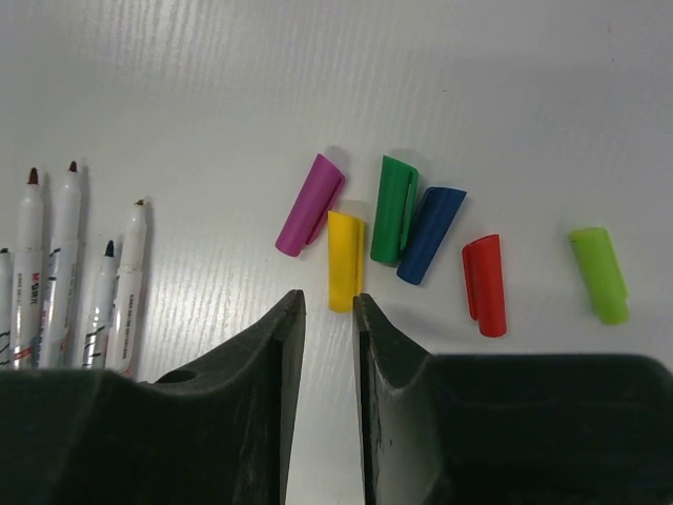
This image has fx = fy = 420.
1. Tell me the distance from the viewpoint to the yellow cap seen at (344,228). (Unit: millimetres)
166 mm.
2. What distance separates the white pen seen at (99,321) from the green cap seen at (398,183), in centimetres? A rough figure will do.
14 cm.
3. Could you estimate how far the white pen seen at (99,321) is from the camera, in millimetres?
181 mm.
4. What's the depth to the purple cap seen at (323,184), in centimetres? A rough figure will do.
16 cm.
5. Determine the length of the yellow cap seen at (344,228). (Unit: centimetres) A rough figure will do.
4 cm.
